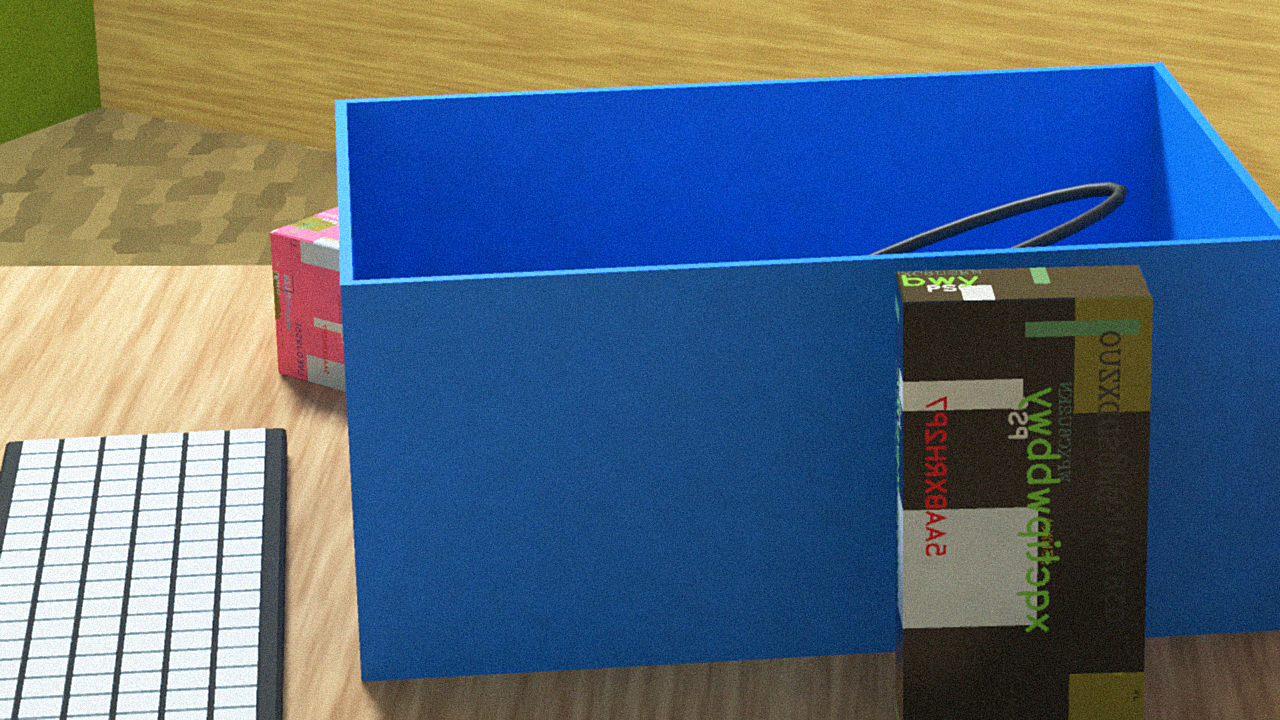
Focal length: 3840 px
The distance between the camera and the keyboard near x=144, y=577 comes out to one hundred sixty-two centimetres.
The range from the camera to pixel x=809, y=66 is four hundred seventy-eight centimetres.
Looking through the camera, pixel x=1146, y=483 is about one hundred forty-four centimetres away.
The depth at pixel x=1257, y=608 is one hundred fifty-eight centimetres.
Pixel x=993, y=187 lies at roughly one hundred seventy-seven centimetres from the camera.
The actual distance between the keyboard near x=144, y=577 and pixel x=1146, y=483 is close to forty-four centimetres.
